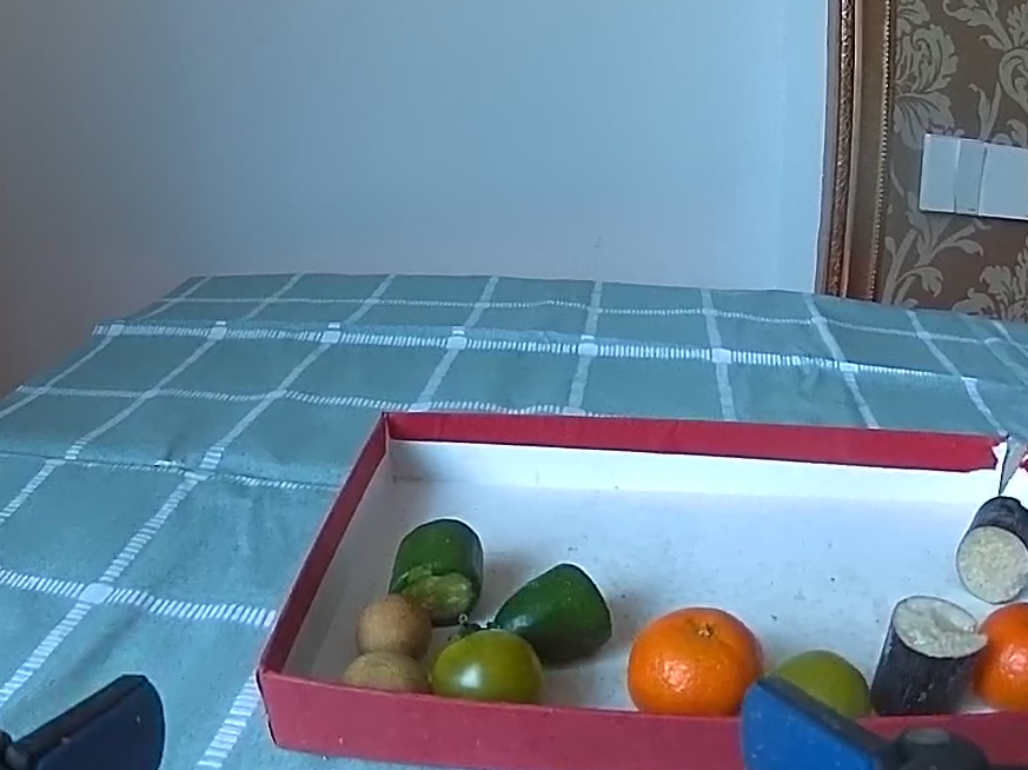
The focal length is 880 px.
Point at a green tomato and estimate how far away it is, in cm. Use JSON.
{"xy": [482, 668], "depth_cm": 26.0}
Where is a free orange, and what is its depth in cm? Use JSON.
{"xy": [698, 657], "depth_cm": 25.5}
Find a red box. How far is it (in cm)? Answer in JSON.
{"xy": [881, 513], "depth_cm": 38.1}
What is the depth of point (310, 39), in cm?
83.4
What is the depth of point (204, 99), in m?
0.85
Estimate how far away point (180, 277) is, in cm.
93.7
